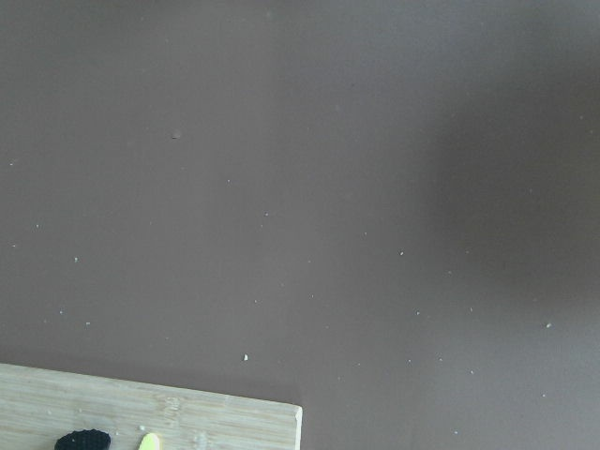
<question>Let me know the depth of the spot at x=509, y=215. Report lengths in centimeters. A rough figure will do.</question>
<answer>Around 27 centimeters</answer>
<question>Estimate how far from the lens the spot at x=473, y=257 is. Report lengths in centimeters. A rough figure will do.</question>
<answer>Around 27 centimeters</answer>
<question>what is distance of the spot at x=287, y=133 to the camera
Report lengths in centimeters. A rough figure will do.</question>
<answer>Around 29 centimeters</answer>
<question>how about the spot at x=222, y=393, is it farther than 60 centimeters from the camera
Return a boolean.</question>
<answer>False</answer>
